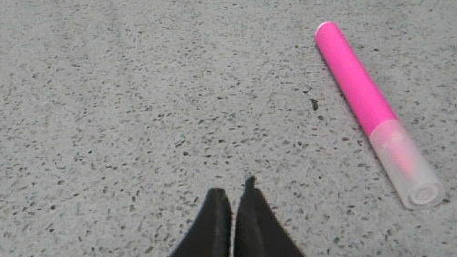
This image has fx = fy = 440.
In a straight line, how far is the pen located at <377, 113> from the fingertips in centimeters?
10.2 cm.
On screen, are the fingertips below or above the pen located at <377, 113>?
Below.
